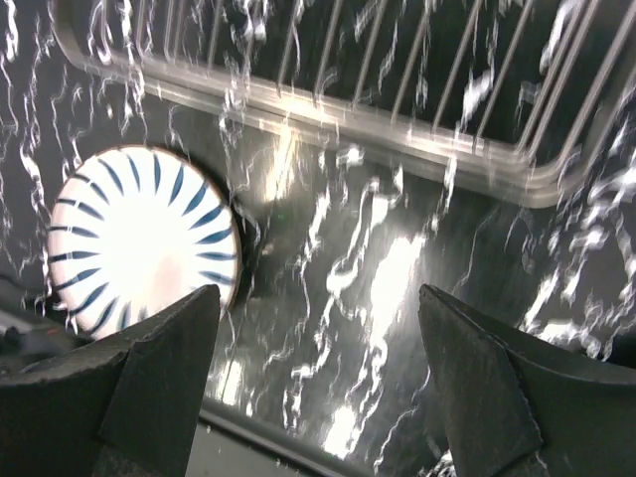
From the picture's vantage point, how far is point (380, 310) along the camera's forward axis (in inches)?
13.52

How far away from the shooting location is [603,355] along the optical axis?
0.303 metres

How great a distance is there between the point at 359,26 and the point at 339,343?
26.6cm

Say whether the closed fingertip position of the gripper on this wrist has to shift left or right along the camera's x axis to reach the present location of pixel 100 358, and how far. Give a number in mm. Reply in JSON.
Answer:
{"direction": "left", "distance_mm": 45}

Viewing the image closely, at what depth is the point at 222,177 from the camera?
0.351 meters

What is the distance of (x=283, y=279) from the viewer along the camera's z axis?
360 millimetres

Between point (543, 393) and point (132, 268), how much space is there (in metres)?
0.411

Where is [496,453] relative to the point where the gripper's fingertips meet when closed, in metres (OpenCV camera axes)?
(0.040, 0.027, -0.065)

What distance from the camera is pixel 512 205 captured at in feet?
0.964

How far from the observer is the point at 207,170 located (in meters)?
0.353

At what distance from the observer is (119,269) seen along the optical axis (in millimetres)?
408

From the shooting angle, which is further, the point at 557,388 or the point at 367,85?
the point at 367,85

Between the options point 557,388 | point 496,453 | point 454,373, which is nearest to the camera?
point 557,388

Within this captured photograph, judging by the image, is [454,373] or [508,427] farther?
[454,373]

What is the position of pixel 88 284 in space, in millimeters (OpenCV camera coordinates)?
(-257, 46, 425)

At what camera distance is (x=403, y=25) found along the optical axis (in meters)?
0.282

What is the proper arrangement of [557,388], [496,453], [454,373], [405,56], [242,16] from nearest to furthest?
[557,388], [496,453], [454,373], [405,56], [242,16]

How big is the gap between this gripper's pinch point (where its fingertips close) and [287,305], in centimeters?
22.2

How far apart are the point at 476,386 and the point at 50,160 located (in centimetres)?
45.5

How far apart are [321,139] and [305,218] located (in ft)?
0.222

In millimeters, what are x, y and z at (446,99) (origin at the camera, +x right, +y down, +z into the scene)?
(93, -106, 287)

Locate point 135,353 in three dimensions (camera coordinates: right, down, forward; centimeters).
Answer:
(-4.1, 2.4, 8.5)

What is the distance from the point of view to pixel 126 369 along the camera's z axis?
0.263 feet

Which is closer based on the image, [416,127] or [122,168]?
[416,127]

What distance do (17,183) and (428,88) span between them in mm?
432

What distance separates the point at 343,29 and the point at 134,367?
11.35 inches

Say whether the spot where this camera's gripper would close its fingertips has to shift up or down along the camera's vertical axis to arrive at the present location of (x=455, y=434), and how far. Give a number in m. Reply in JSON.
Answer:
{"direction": "down", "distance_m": 0.036}
